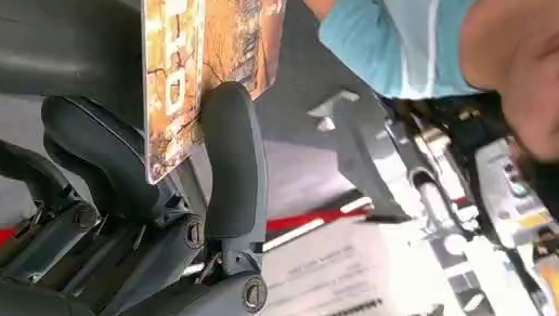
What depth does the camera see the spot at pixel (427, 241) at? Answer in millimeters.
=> 7304mm
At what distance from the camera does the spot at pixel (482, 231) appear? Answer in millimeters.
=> 1864mm
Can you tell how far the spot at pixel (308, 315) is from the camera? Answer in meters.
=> 7.853m
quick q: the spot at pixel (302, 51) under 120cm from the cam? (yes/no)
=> no
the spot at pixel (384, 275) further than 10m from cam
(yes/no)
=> no
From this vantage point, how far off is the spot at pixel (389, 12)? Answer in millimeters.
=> 679mm
